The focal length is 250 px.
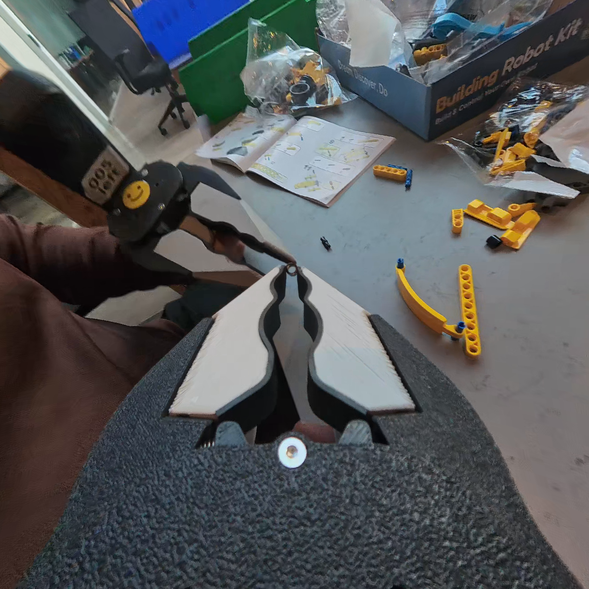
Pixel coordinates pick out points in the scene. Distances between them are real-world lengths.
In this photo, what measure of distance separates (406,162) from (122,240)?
29.4 cm

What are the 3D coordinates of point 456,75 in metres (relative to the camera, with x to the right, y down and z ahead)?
(0.153, -0.207, 0.233)

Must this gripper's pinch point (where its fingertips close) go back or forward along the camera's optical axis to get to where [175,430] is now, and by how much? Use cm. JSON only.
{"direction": "back", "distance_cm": 9.4}

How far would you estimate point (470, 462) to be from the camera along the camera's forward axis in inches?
2.12

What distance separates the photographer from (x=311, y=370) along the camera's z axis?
75 millimetres

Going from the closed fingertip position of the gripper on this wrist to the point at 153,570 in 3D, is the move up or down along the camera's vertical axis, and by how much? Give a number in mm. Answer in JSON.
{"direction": "down", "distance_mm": 56}

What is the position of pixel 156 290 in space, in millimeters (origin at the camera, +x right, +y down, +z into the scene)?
(-815, -21, 1463)

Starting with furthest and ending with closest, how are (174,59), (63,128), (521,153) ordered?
(174,59)
(521,153)
(63,128)

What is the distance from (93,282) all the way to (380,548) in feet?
1.285

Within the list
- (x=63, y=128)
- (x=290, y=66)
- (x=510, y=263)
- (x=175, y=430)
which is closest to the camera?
(x=175, y=430)

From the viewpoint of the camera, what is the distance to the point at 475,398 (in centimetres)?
15.6

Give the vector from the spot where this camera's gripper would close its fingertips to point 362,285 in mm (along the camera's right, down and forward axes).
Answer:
(62, 6, 70)

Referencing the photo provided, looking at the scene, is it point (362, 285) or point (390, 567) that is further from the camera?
point (362, 285)

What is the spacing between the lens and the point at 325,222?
0.278 metres

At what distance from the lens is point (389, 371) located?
7.4 cm

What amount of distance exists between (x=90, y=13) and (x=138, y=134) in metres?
1.168

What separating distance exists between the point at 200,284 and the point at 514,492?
1.497 feet

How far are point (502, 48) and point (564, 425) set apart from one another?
0.316 meters

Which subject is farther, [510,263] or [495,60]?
[495,60]

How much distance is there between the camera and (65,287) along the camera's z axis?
0.311 m

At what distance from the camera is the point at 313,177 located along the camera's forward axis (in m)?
0.322

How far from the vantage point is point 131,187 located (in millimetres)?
204

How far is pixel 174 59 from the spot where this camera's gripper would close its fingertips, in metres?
0.822

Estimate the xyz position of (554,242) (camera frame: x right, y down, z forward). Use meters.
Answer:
(0.194, -0.039, 0.184)

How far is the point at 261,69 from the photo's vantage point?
0.360 m

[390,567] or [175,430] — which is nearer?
[390,567]
